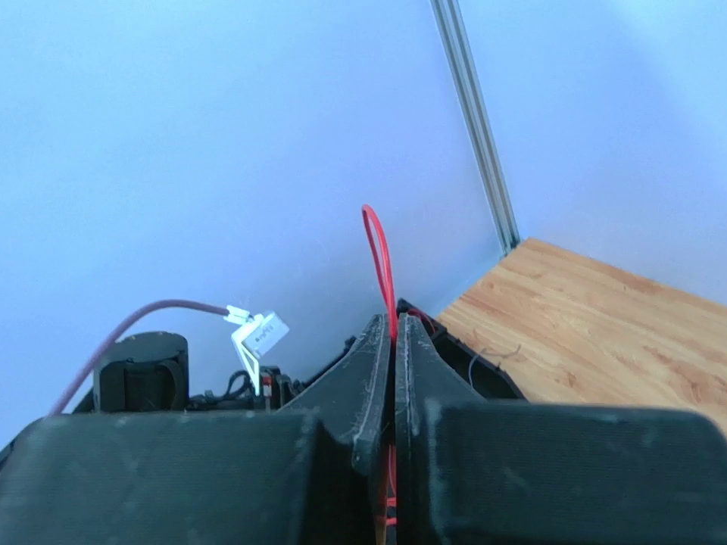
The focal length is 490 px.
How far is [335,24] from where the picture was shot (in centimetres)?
71.8

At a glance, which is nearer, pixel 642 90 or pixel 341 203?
pixel 642 90

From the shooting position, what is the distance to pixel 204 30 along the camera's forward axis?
0.637 meters

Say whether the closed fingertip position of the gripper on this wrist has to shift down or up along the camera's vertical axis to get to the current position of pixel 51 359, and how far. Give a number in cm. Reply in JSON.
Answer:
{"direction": "down", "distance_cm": 10.0}

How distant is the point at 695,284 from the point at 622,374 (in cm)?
19.1

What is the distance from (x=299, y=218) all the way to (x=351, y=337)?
0.259 meters

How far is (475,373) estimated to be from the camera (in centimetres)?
73.9

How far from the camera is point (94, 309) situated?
2.229ft

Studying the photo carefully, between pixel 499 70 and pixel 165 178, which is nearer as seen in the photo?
pixel 165 178

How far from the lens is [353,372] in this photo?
96 millimetres

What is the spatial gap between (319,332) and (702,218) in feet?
2.044

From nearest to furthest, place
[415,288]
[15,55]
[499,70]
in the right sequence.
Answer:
1. [15,55]
2. [499,70]
3. [415,288]

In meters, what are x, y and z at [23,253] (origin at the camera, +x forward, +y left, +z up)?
(0.621, 0.417, 0.023)

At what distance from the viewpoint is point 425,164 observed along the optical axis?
87.9 cm

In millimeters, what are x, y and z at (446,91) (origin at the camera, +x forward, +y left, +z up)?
(853, -148, 321)

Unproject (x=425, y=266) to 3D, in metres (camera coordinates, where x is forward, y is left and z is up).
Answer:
(0.959, -0.123, 0.011)

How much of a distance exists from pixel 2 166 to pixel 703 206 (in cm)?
88.0

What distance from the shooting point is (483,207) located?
0.988m

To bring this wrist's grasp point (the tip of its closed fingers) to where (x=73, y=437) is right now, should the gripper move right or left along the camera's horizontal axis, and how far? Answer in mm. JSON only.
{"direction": "left", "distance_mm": 28}

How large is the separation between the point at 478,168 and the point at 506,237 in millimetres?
174

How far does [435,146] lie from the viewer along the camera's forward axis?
0.879m

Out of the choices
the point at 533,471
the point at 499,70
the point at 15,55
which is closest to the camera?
the point at 533,471

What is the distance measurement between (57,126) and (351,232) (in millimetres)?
437

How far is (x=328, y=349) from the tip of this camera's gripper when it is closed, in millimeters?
770

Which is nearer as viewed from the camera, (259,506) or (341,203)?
(259,506)

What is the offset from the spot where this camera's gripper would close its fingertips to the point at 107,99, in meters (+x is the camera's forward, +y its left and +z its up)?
(0.461, 0.319, 0.228)

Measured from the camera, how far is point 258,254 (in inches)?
30.45
